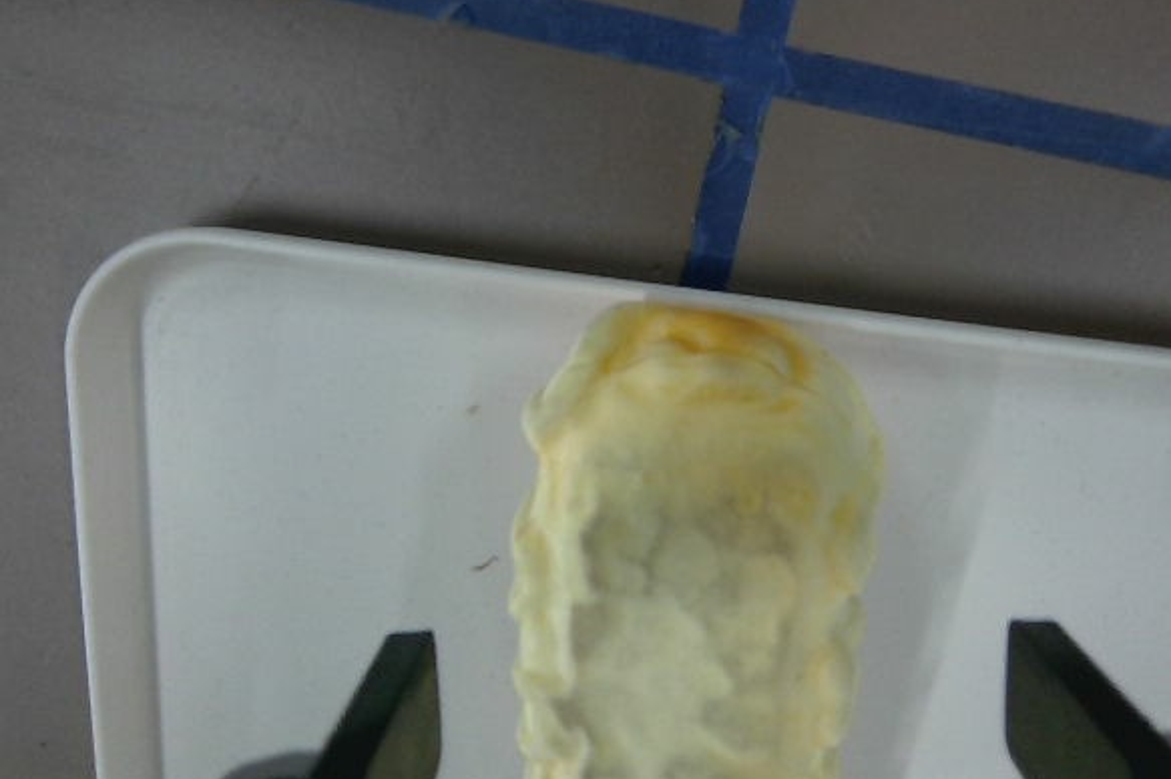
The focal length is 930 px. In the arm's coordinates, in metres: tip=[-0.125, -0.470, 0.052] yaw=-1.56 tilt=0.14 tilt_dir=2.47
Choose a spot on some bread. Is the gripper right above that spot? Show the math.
Bread: pixel (693, 525)
Going straight down, the gripper lands at: (716, 617)
Error right in the image: about -0.004 m
Error up in the image: about 0.018 m
Image right, in the arm's axes = (cos(yaw), sin(yaw)) = (cos(-1.56), sin(-1.56)) = (0.011, -1.000)
Image up, in the arm's axes = (-sin(yaw), cos(yaw)) = (1.000, 0.011)
Move = error right * image right + error up * image up = -0.004 * (0.011, -1.000) + 0.018 * (1.000, 0.011) = (0.018, 0.004) m
Target = tip + move = (-0.125, -0.470) + (0.018, 0.004) = (-0.107, -0.466) m
Length of the move = sqrt(0.018^2 + 0.004^2) = 0.018 m
Lined up (within 0.02 m)? 0.018 < 0.02, so yes
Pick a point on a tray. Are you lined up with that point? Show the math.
Tray: pixel (302, 458)
Going straight down, the gripper lands at: (716, 617)
Error right in the image: about -0.097 m
Error up in the image: about 0.013 m
Image right, in the arm's axes = (cos(yaw), sin(yaw)) = (cos(-1.56), sin(-1.56)) = (0.011, -1.000)
Image up, in the arm's axes = (-sin(yaw), cos(yaw)) = (1.000, 0.011)
Move = error right * image right + error up * image up = -0.097 * (0.011, -1.000) + 0.013 * (1.000, 0.011) = (0.012, 0.097) m
Target = tip + move = (-0.125, -0.470) + (0.012, 0.097) = (-0.113, -0.373) m
Length of the move = sqrt(0.012^2 + 0.097^2) = 0.098 m
Lined up (within 0.02 m)? 0.098 >= 0.02, so no
